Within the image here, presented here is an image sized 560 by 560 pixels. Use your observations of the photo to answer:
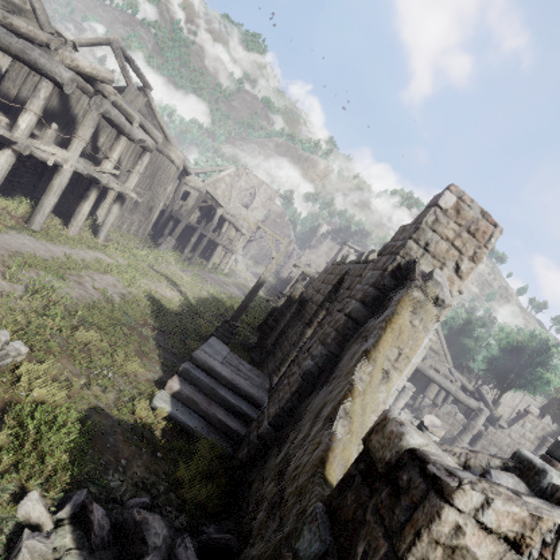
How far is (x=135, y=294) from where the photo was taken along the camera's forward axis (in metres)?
14.5

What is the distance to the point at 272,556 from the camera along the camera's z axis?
464 centimetres

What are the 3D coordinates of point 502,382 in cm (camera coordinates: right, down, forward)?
(1853, 867, 3613)

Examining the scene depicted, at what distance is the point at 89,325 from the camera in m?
10.4

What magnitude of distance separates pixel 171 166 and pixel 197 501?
2354cm

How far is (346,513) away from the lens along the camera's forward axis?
3.25 m

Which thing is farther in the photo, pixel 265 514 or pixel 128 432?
pixel 128 432

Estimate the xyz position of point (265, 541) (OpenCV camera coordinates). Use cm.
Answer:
(-18, 330, 528)

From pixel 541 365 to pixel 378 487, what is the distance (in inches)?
1403

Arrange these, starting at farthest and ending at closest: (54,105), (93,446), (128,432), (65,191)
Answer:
(65,191)
(54,105)
(128,432)
(93,446)

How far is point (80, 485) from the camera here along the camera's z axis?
19.3ft

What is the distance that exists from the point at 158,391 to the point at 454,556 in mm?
7982

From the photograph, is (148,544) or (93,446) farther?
(93,446)

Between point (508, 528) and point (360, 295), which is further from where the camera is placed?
point (360, 295)

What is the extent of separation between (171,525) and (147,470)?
1159 mm

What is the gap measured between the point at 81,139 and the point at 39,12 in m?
4.37

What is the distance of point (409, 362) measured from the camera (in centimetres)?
681

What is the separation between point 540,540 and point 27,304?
9.59 metres

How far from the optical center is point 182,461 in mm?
7510

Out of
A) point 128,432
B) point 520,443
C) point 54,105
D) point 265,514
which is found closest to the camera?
point 265,514

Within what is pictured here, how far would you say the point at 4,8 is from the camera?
45.1ft

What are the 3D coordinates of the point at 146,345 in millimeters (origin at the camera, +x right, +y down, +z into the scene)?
(-3675, 1803, 11610)

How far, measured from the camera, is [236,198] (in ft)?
182
